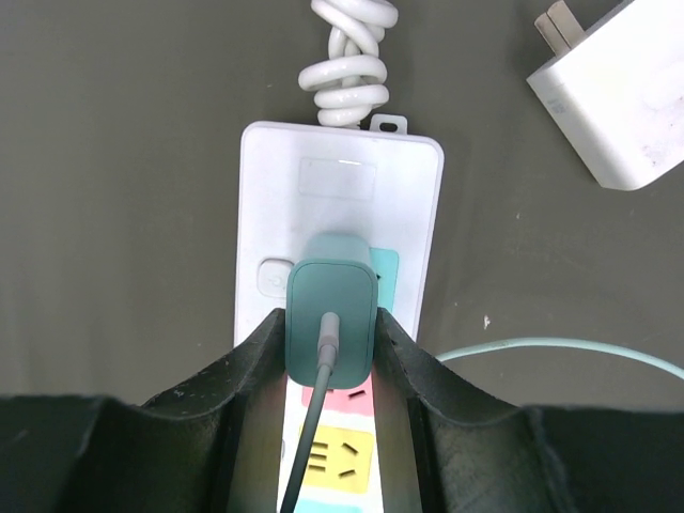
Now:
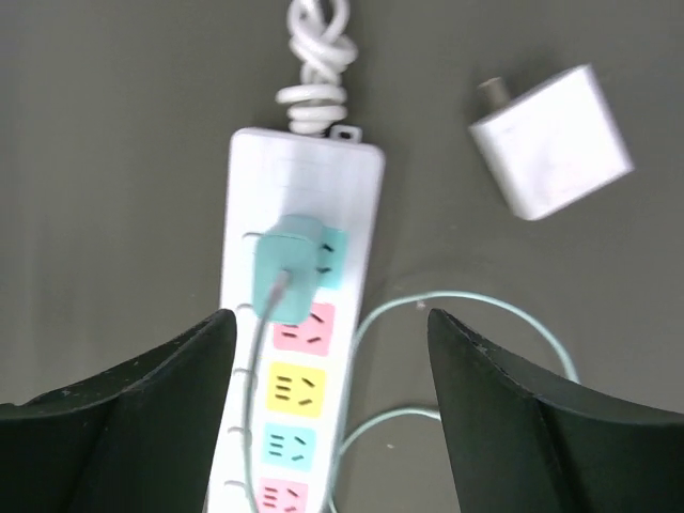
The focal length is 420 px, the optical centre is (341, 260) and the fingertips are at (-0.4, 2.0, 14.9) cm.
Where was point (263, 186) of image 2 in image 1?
[286, 198]
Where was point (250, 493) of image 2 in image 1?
out of view
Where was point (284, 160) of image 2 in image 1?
[313, 161]
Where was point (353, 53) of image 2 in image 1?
[393, 13]
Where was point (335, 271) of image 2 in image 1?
[385, 305]
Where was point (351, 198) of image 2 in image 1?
[401, 207]
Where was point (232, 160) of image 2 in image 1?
[245, 165]
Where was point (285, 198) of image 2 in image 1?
[316, 210]
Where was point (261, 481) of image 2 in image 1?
out of view
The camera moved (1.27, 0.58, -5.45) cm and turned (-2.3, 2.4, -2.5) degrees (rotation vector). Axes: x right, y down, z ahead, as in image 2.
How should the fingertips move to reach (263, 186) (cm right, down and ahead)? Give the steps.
In image 1: (286, 198)
Lens distortion: small, but the point shifts too little to triangulate reliably
Estimated depth ~ 21.7 cm
Right of the camera = (x - centre x) * depth / focal length = (263 - 341) * 21.7 / 420 = -4.0 cm
Down from the camera = (y - centre y) * depth / focal length = (186 - 260) * 21.7 / 420 = -3.8 cm
Offset = (right, down, depth) - fingertips = (-4.0, -3.8, 21.7) - (-0.4, 2.0, 14.9) = (-3.6, -5.8, 6.8) cm
If I closed now, would that point be between the fingertips? no
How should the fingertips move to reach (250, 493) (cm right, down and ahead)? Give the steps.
In image 1: out of view, so can't triangulate
Estimated depth ~ 27.2 cm
Right of the camera ~ -6.0 cm
Down from the camera ~ 15.3 cm
Offset = (right, down, depth) - fingertips = (-6.0, 15.3, 27.2) - (-0.4, 2.0, 14.9) = (-5.6, 13.3, 12.3) cm
If I closed now, would that point be between the fingertips? no
